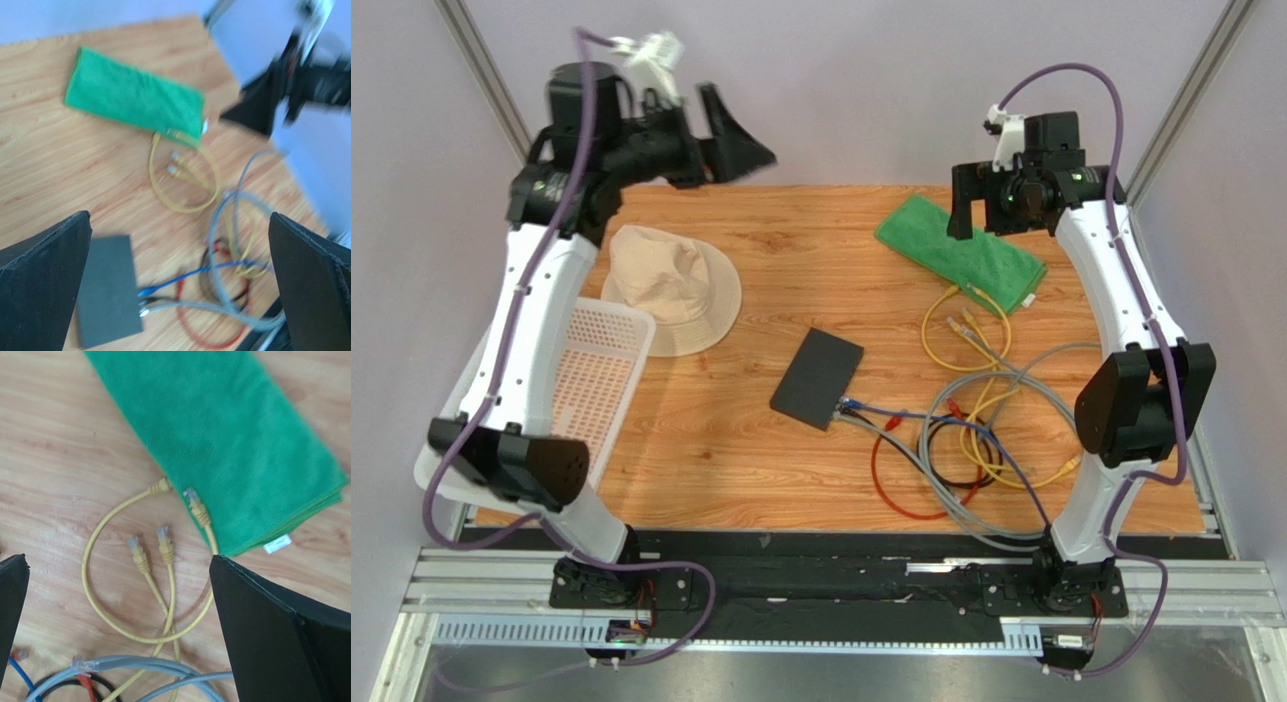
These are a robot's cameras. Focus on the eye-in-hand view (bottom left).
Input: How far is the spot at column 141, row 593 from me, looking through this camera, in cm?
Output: 36.8 centimetres
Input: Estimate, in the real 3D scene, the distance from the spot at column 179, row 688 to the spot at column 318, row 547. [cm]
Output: 22.6 centimetres
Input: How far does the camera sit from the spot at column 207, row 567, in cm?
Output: 36.6 centimetres
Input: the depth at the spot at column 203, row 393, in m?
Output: 0.331 metres
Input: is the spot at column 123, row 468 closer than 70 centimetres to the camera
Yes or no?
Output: yes
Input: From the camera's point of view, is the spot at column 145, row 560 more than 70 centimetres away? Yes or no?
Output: no
